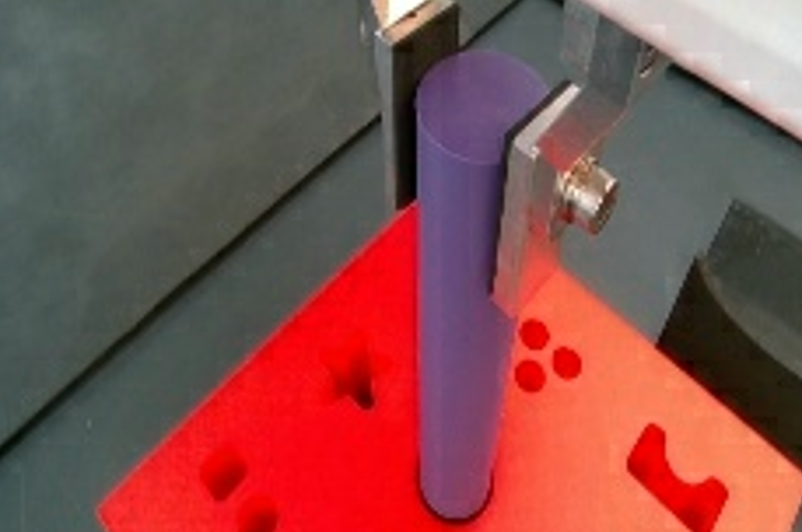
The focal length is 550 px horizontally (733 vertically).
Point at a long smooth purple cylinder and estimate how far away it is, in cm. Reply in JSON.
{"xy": [467, 106], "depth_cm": 13.0}
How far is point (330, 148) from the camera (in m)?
0.41
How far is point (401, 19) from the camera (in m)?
0.13
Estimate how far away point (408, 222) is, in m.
0.32
